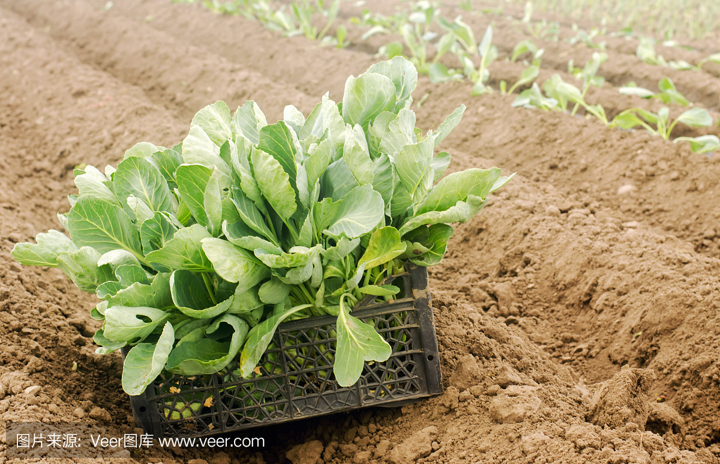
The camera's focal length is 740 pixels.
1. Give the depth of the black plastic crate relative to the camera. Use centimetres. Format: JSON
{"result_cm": 96.2}
